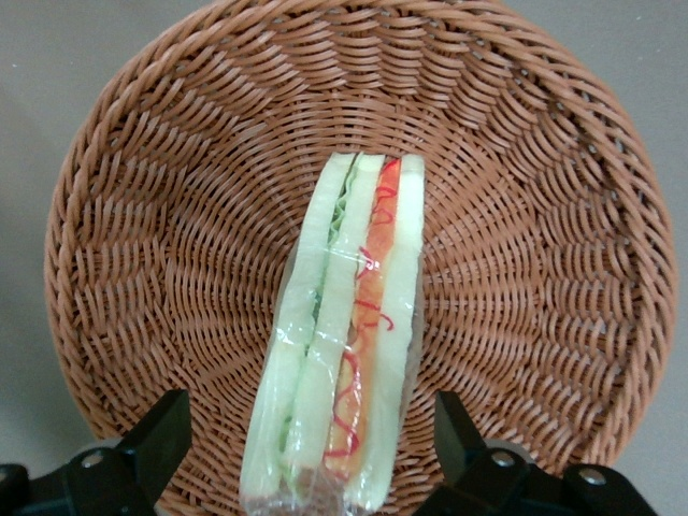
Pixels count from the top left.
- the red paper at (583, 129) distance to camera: Can't see any red paper
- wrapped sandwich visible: True
